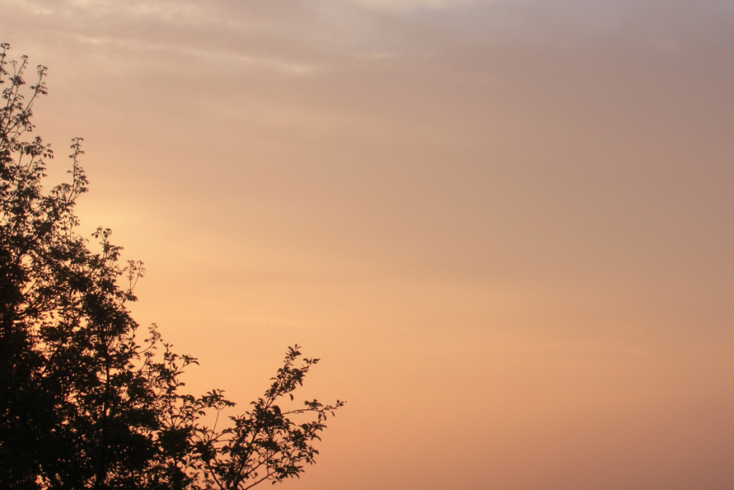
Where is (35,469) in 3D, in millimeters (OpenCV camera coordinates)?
(-4776, 3264, 13284)

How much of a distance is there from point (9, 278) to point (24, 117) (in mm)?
4688

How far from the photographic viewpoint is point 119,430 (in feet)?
43.7

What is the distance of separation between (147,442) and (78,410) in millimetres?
1420

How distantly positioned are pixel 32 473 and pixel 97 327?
4.24m

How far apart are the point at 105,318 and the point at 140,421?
3454 mm

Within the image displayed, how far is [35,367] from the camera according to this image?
17.0 m

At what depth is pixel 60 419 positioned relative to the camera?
13.6m

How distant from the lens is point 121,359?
15.9 metres

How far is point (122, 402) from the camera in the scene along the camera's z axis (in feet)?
47.3

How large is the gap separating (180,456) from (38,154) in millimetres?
11897

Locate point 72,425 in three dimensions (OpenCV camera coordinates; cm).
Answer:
(-438, 271, 1371)

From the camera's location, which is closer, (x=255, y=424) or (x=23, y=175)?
(x=255, y=424)

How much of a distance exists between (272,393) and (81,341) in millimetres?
4047

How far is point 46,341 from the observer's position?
1842cm

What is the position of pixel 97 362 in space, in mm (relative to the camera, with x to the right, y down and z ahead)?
(-4635, 2048, 15847)

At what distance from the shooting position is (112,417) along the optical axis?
13649mm

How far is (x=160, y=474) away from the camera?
537 inches

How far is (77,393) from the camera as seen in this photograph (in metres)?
15.0
